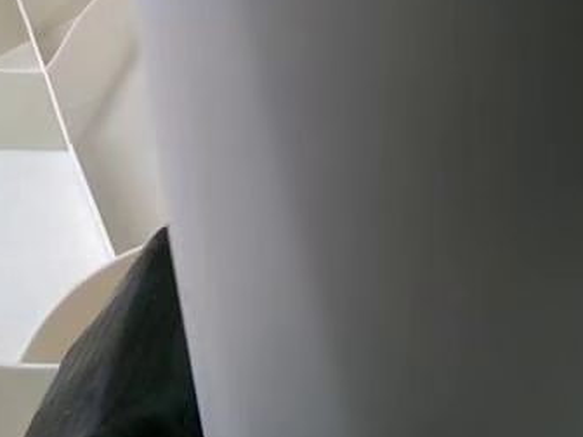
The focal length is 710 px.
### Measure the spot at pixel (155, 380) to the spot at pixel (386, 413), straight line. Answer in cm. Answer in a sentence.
The distance separating the spot at pixel (155, 380) and the spot at pixel (386, 413) is roughly 2.1cm.

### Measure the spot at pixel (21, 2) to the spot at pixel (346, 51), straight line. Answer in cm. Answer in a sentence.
The distance separating the spot at pixel (21, 2) and the spot at pixel (346, 51) is roughly 28.6cm.

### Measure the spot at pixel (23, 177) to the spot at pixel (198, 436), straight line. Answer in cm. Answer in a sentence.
The distance separating the spot at pixel (23, 177) and the spot at pixel (198, 436) is roughly 20.9cm.

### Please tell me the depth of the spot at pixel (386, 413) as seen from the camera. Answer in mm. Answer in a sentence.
The camera sees the spot at pixel (386, 413) at a depth of 60mm.

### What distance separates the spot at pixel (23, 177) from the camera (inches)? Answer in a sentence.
From where the picture was taken, the spot at pixel (23, 177) is about 9.9in away.

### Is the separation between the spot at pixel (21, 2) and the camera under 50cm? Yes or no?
yes

